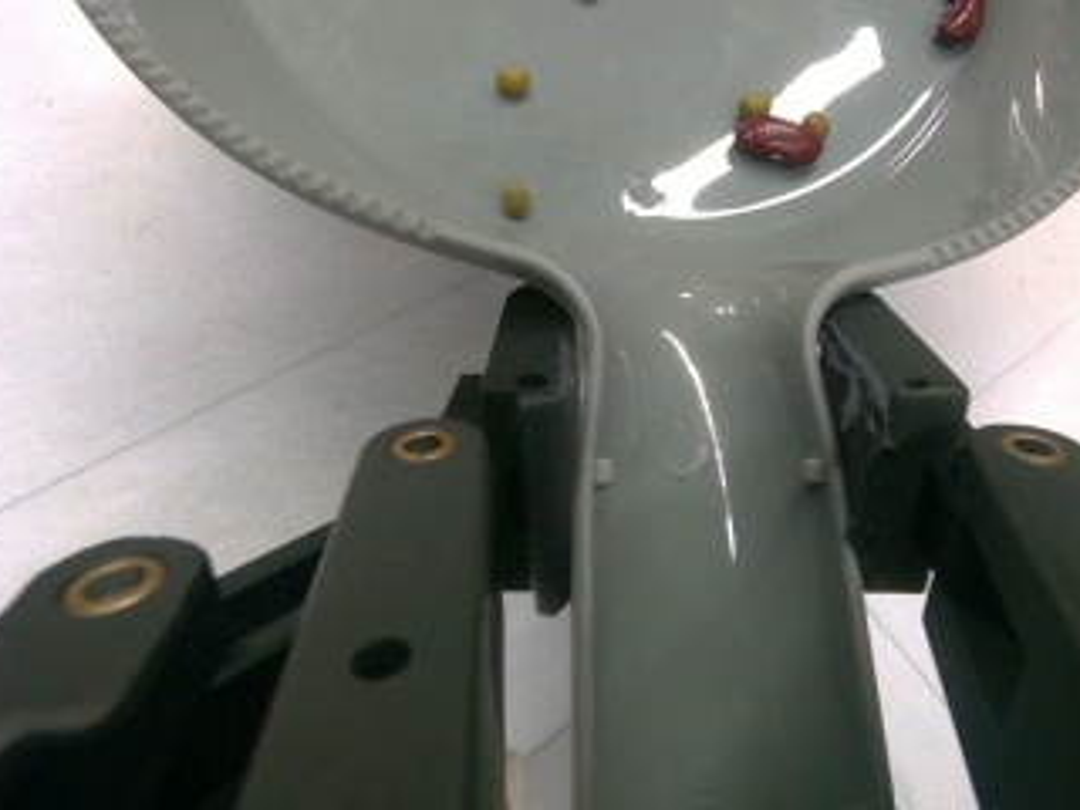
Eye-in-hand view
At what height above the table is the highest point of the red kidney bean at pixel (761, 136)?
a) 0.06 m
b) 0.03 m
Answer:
a
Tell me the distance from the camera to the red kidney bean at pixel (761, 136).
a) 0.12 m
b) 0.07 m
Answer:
a
